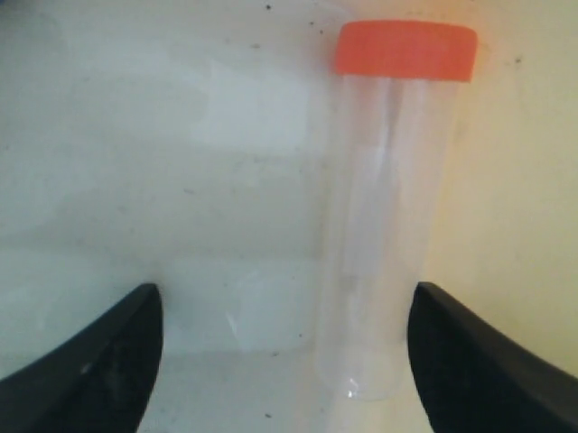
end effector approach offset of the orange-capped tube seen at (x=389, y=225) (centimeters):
2.2
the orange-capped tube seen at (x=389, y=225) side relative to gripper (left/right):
right
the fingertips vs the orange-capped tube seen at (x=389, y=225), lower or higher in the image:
lower
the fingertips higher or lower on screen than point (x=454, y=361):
higher
